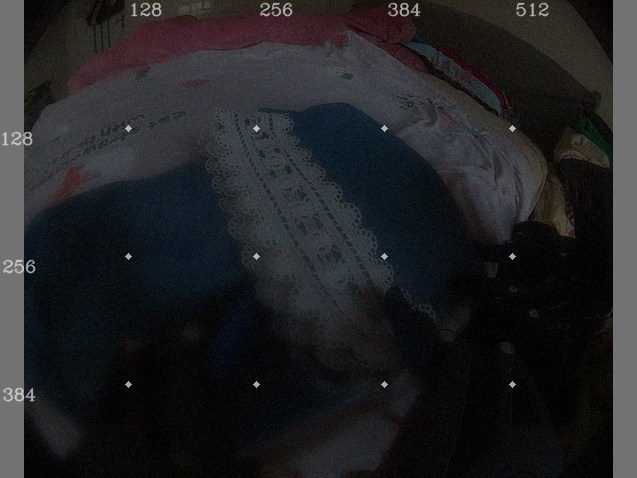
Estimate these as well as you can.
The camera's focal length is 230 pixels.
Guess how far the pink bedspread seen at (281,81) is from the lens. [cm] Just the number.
31.9
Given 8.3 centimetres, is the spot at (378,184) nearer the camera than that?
No.
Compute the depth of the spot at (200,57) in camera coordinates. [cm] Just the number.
38.4
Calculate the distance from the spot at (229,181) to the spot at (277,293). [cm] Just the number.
7.1
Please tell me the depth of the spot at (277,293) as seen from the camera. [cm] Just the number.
10.2
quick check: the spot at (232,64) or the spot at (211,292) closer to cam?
spot at (211,292)
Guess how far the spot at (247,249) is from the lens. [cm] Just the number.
11.1
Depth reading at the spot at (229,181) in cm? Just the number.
12.4
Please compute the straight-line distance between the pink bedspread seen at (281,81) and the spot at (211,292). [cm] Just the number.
36.6
